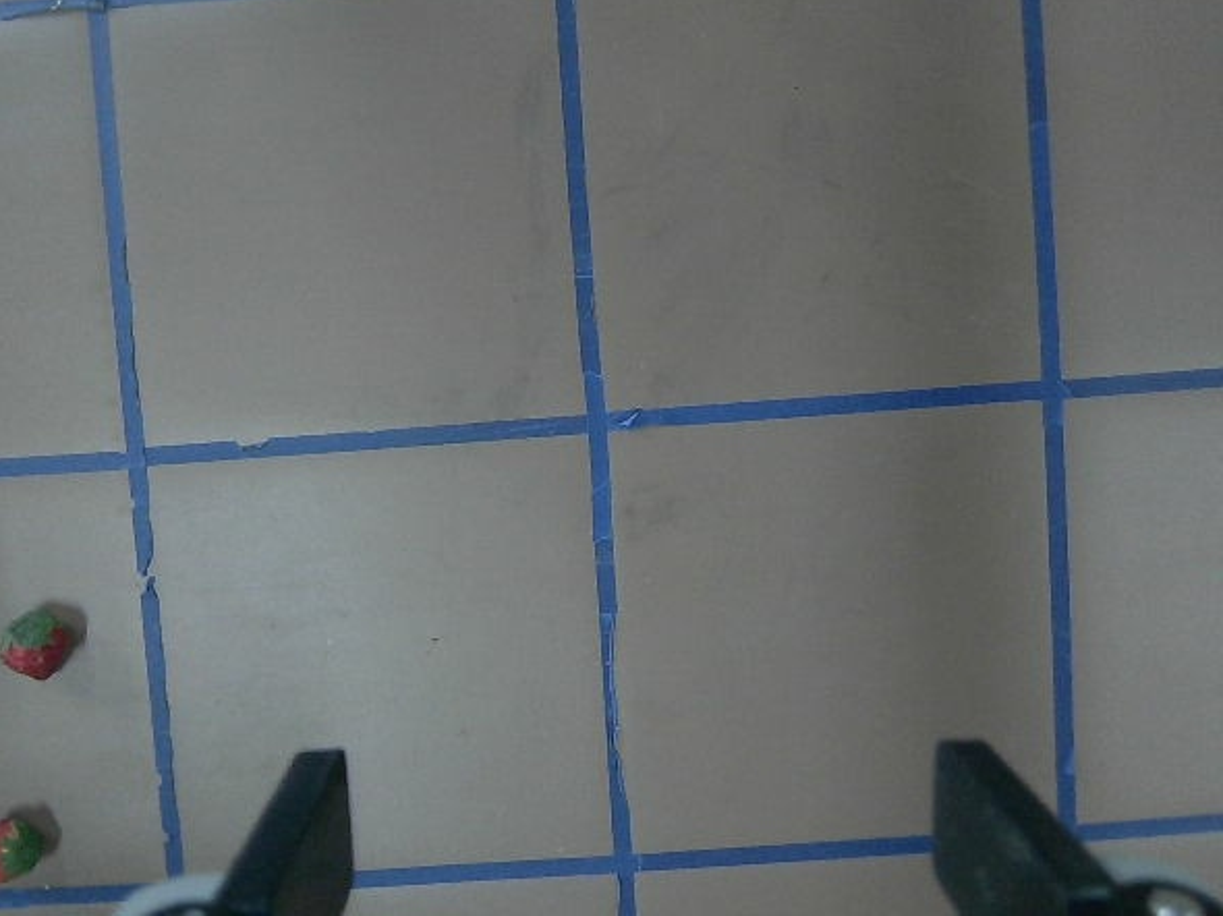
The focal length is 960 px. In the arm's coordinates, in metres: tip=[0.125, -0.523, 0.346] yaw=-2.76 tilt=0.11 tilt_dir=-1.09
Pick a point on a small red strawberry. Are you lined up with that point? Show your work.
Small red strawberry: at (36, 641)
Spot straight below the gripper: (602, 535)
Error right in the picture ≈ -0.294 m
Error up in the picture ≈ -0.047 m
Picture right, in the arm's axes = (cos(yaw), sin(yaw)) = (cos(-2.76), sin(-2.76)) = (-0.928, -0.372)
Picture up, in the arm's axes = (-sin(yaw), cos(yaw)) = (0.372, -0.928)
Move = error right × picture right + error up × picture up = -0.294 × (-0.928, -0.372) + (-0.047) × (0.372, -0.928) = (0.255, 0.153) m
Goal = tip + move = (0.125, -0.523) + (0.255, 0.153) = (0.380, -0.370) m
Length of the move = √(0.255² + 0.153²) = 0.297 m
Lined up (within 0.02 m)? 0.297 ≥ 0.02, so no
